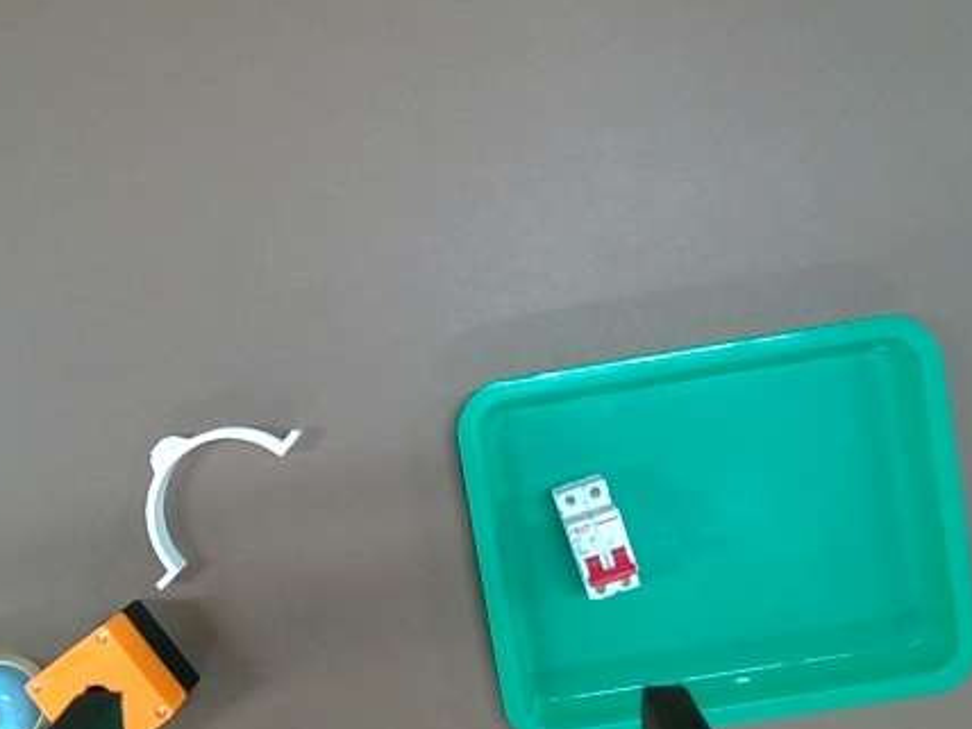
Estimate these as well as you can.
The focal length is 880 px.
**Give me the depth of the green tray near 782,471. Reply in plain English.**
In this image, the depth of the green tray near 782,471 is roughly 62.4 centimetres.

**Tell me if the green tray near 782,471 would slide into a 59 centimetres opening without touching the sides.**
yep

